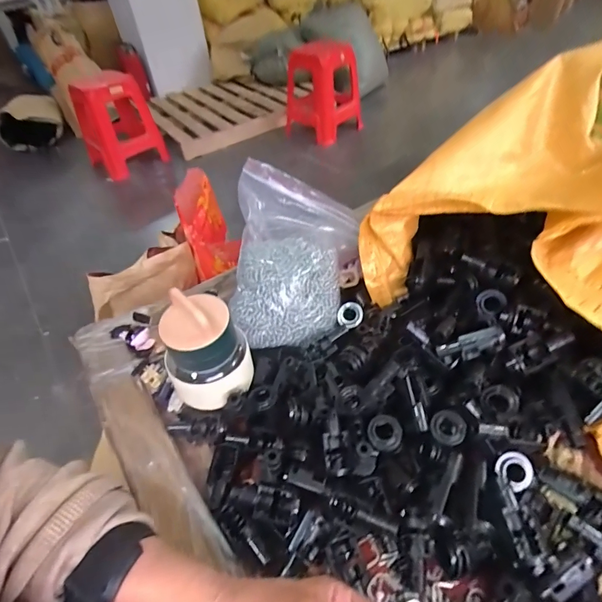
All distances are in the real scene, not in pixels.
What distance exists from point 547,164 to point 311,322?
0.895 feet

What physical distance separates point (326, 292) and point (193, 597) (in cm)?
27.0

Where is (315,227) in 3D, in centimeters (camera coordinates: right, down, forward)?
(1.7, -8.6, 45.1)

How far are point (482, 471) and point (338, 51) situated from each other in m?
2.290

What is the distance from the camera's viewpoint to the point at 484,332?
1.035 ft

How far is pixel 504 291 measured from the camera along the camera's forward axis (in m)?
0.355

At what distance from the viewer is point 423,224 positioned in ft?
1.377

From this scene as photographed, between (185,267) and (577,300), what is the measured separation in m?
0.585

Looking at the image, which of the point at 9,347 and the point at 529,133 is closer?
the point at 529,133

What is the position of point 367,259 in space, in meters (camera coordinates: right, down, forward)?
(0.074, -0.045, 0.424)

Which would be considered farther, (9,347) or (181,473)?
(9,347)

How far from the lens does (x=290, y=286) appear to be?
386mm

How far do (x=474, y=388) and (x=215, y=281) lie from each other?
0.319 meters

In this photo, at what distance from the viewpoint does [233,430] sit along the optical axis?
1.227 feet

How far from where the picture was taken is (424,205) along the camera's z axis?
36.4 centimetres

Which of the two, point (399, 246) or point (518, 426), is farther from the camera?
point (399, 246)

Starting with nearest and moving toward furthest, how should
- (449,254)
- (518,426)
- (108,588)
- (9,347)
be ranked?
(108,588)
(518,426)
(449,254)
(9,347)

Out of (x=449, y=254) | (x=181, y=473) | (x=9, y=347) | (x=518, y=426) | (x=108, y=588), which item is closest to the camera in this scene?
(x=108, y=588)

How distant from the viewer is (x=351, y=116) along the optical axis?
2.305m

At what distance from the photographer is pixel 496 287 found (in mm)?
354

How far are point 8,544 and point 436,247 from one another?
408 mm

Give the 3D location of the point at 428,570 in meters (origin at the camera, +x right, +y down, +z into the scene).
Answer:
(0.095, 0.201, 0.289)

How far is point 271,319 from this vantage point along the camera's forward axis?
39.5cm
